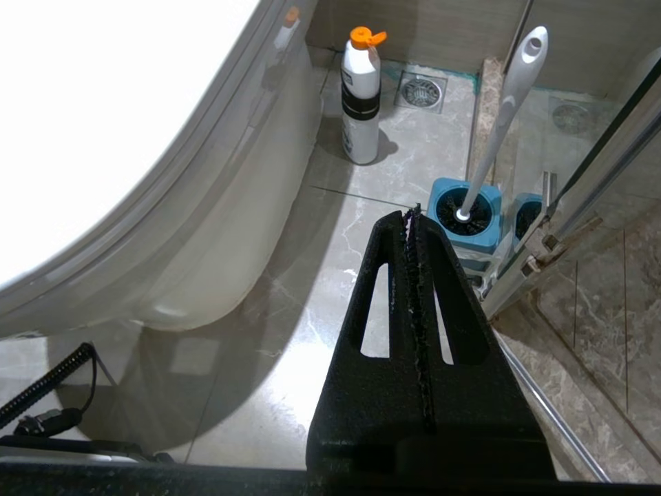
Q: Assess if the spot at (x=261, y=329) is at a larger distance from the camera than the orange cap at (x=361, y=38). Reply YES or NO.
A: YES
Q: How much distance lies between the orange cap at (x=361, y=38) and the toilet brush at (x=505, y=117), point to point? Use centimetres. A rough figure will do.
A: The distance separating the orange cap at (x=361, y=38) and the toilet brush at (x=505, y=117) is roughly 27 centimeters.
Q: Looking at this photo, is the toilet brush at (x=505, y=117) or the spot at (x=480, y=122) farther from where the picture was taken?
A: Of the toilet brush at (x=505, y=117) and the spot at (x=480, y=122), the camera is farther from the spot at (x=480, y=122).
Q: What depth would a depth sensor at the camera report for the spot at (x=308, y=350)? Use centimetres. A rough figure will do.
A: The image puts the spot at (x=308, y=350) at a depth of 68 centimeters.
Q: Tell me how far it is between the spot at (x=162, y=285) and the spot at (x=658, y=76). Use centimetres. A rough figure will do.
A: The actual distance between the spot at (x=162, y=285) and the spot at (x=658, y=76) is close to 49 centimeters.
Q: Distance from the spot at (x=466, y=132) to the spot at (x=308, y=350)? Use centimetres. A rough figure will do.
A: The real-world distance between the spot at (x=308, y=350) and the spot at (x=466, y=132) is approximately 49 centimeters.
Q: what depth is the spot at (x=45, y=420) at
Use centimetres. A rough figure will do.
A: The camera is separated from the spot at (x=45, y=420) by 52 centimeters.
Q: Can you tell if the spot at (x=658, y=76) is closer to the camera than the spot at (x=162, y=285)? Reply YES or NO.
A: YES
